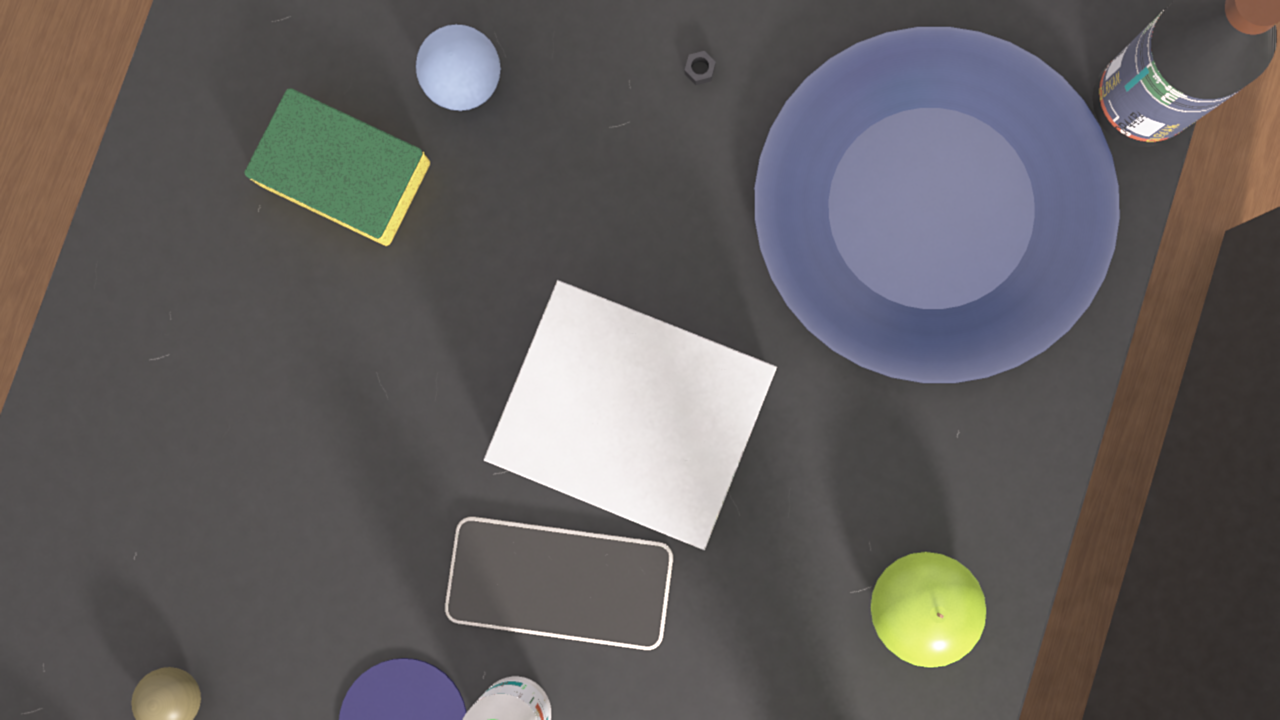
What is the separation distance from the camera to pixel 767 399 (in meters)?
0.863

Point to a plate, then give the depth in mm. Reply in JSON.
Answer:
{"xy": [936, 204], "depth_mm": 867}

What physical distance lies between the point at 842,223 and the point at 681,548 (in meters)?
0.248

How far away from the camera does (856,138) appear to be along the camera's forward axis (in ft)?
2.865

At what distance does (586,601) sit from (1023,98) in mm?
452

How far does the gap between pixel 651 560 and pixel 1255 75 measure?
0.475 metres

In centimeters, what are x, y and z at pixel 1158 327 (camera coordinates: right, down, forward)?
(67.3, -4.2, 164.2)

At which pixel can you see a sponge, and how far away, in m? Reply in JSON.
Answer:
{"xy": [338, 166], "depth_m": 0.856}

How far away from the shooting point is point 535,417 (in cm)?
80.0

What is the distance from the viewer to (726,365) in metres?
0.799

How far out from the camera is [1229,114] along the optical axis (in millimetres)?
1665

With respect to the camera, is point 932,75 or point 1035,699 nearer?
point 932,75

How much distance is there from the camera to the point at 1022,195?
866mm

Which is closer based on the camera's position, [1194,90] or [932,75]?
[1194,90]

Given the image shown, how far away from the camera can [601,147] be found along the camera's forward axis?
0.883m

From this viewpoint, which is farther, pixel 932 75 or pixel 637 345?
pixel 932 75

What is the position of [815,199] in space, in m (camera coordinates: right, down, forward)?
(0.120, -0.110, 0.867)

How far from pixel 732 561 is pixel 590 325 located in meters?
0.190

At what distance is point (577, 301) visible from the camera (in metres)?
0.806
